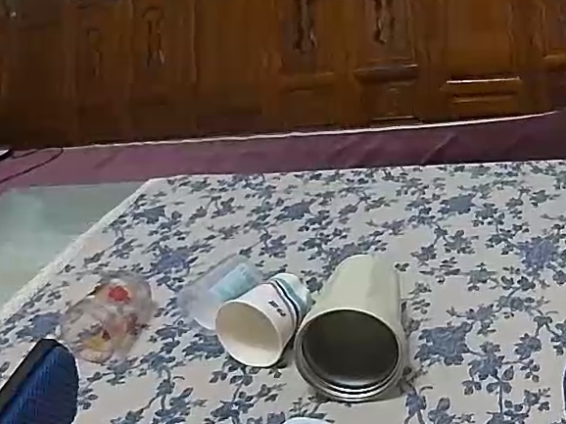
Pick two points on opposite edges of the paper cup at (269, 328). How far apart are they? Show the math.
Physical span: about 7.0 cm
Edges: (250, 288), (283, 356)
Span in the image = sqrt((283 - 250)^2 + (356 - 288)^2) = 76 px
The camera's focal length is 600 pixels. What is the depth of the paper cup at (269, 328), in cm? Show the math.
Depth = focal length * physical span / span in the image = 600 * 7.0 / 76 = 55.3 cm
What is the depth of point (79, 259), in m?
0.82
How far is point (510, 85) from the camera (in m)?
1.51
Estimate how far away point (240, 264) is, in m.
0.64
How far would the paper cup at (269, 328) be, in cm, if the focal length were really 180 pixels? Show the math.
Depth = focal length * physical span / span in the image = 180 * 7.0 / 76 = 16.6 cm
